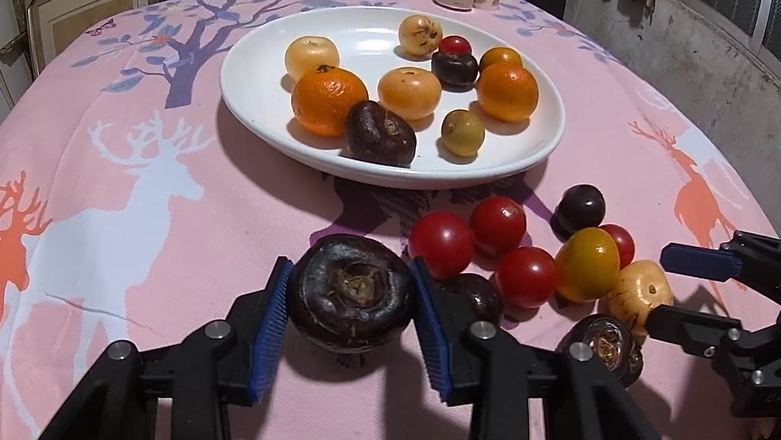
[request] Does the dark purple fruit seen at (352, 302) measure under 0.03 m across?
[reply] No.
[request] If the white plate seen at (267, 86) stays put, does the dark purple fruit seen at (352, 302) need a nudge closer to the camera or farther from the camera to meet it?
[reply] farther
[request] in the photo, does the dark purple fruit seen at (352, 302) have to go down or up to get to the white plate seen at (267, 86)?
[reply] up
